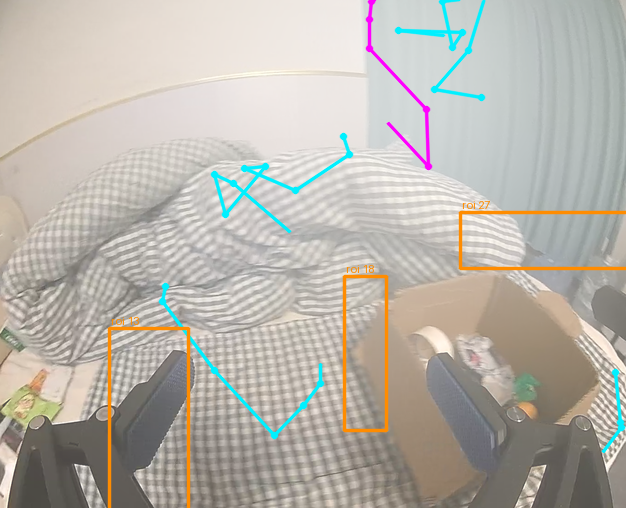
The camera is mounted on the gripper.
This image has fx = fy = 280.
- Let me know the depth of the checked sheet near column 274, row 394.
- Approx. 16.6 inches
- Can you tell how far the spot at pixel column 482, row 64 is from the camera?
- Approx. 51.9 inches
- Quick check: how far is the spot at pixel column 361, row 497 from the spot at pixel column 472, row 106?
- Approx. 79.9 inches
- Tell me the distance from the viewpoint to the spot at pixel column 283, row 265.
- Approx. 21.0 inches
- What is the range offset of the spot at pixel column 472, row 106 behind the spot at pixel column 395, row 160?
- Approx. 20.1 inches
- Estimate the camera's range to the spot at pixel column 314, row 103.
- Approx. 48.0 inches
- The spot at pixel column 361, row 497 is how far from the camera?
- Approx. 9.9 inches
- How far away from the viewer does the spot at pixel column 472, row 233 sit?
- Approx. 16.7 inches
